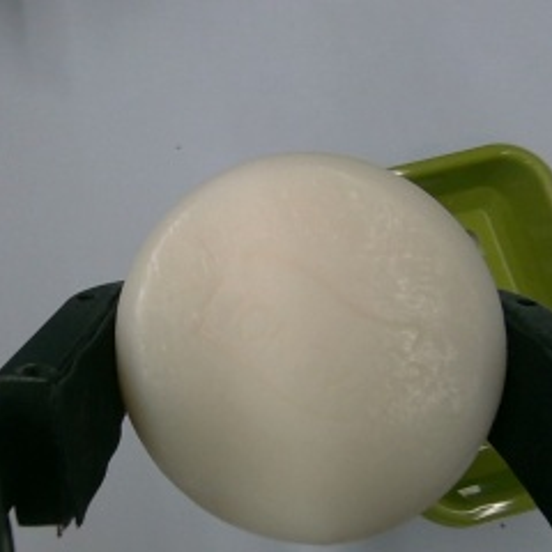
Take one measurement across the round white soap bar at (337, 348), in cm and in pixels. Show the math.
Actual size ≈ 5.9 cm
Edges: (118, 348), (504, 348)
Apparent size = 504 - 118 = 386 px
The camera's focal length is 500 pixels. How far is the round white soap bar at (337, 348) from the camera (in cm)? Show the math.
Distance from the camera = focal length × actual size / apparent size = 500 × 5.9 / 386 = 7.6 cm
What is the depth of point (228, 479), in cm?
7.3
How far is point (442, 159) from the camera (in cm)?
19.3
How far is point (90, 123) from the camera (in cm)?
24.5
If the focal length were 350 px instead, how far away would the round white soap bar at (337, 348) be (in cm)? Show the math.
Distance from the camera = focal length × actual size / apparent size = 350 × 5.9 / 386 = 5.3 cm
